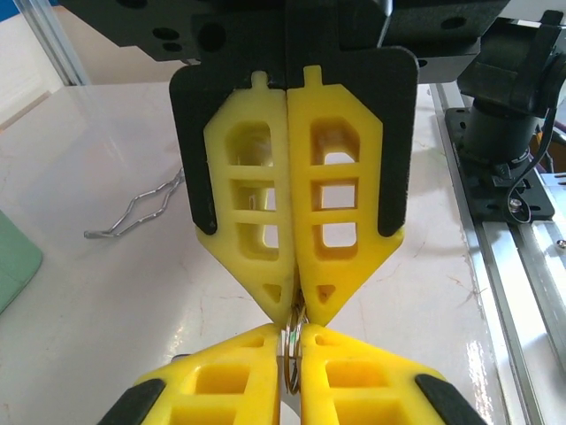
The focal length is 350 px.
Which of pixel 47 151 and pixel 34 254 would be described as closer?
pixel 34 254

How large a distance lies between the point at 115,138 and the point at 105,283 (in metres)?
0.28

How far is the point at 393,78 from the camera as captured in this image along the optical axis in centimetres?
6.8

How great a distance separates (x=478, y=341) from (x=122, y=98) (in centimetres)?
65.1

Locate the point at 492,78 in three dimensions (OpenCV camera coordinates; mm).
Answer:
(181, -116, 299)

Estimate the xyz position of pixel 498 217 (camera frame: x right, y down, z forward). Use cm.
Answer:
(20.1, 0.5, 32.4)

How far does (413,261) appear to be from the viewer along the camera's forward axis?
0.30 m

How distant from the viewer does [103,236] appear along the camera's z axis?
37.1 centimetres

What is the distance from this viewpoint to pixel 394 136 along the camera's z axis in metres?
0.07

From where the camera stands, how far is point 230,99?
75mm

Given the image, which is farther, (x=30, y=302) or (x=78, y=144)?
(x=78, y=144)

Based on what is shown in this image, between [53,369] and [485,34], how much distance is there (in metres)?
0.45

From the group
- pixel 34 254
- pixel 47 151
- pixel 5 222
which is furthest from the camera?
pixel 47 151

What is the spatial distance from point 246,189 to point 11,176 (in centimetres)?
54.6

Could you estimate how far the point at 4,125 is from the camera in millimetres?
628

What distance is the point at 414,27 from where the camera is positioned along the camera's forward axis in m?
0.09

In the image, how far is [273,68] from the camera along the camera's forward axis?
7.2 centimetres
